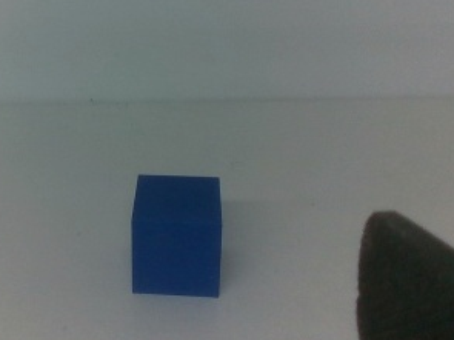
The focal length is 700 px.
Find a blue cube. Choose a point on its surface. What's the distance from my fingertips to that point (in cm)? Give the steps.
Where the fingertips would meet: pixel (147, 274), depth ≈ 11.9 cm
Blue cube: pixel (177, 234), depth ≈ 38.4 cm
Ahead = object depth - fingertip depth = 38.4 - 11.9 = 26.5 cm
Right of the fingertips ≈ 2.6 cm
Down from the fingertips ≈ 4.7 cm
Straight-line distance = √(ahead² + right² + down²) = √(26.5² + 2.6² + 4.7²) = 27.0 cm
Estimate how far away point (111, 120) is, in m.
0.612
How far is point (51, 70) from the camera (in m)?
0.636
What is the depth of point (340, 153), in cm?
55.5
